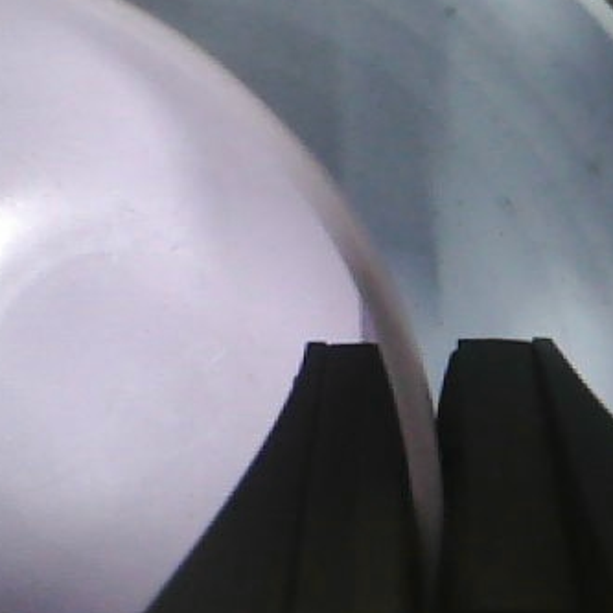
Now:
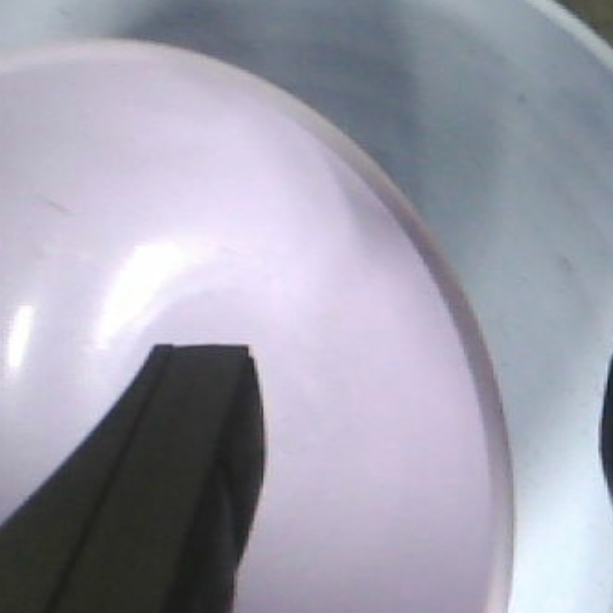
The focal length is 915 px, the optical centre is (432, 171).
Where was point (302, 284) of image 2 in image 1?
[206, 236]
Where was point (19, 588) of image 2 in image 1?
on the gripper
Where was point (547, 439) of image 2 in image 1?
hidden
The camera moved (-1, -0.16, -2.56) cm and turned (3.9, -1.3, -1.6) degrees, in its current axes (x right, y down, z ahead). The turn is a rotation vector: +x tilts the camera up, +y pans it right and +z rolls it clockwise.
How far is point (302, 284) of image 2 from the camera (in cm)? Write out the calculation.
Match in image 1: (206, 236)
Lens distortion: small
Without the rotation = (206, 236) rotated by (-3.9, 1.3, 1.6) degrees = (224, 292)
Disparity in x = 224 − 302 = -78 px
Pixels from centre = 224 − 432 = -208 px
Depth = (focal length × move right − pixels from centre × move ahead) / disparity = (915 × (-1) − (-208) × (-2.56)) / (-78) = (-915 − 532.48) / (-78) = -1447.48 / (-78) = 18.6 cm
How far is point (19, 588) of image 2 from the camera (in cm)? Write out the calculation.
Match in image 1: it moves with the camera, so can't triangulate
Depth ≈ 7.1 cm
